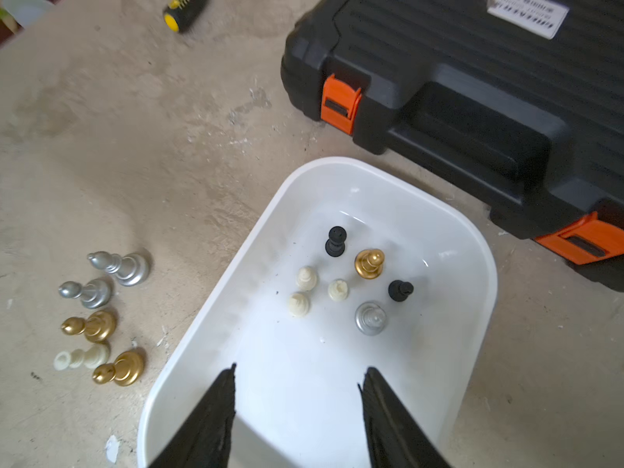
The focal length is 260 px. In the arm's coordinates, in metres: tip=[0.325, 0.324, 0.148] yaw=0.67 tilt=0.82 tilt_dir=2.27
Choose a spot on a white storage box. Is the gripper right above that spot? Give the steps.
White storage box: at (208, 309)
Spot straight below the gripper: (303, 357)
Error right in the image ≈ -0.063 m
Error up in the image ≈ 0.031 m
Image right, in the arm's axes = (cos(yaw), sin(yaw)) = (cos(0.67), sin(0.67)) = (0.784, 0.621)
Image up, in the arm's axes = (-sin(yaw), cos(yaw)) = (-0.621, 0.784)
Move = error right × image right + error up × image up = -0.063 × (0.784, 0.621) + 0.031 × (-0.621, 0.784) = (-0.069, -0.015) m
Target = tip + move = (0.325, 0.324) + (-0.069, -0.015) = (0.256, 0.309) m
Length of the move = √((-0.069)² + (-0.015)²) = 0.071 m
Lined up (within 0.02 m)? 0.071 ≥ 0.02, so no
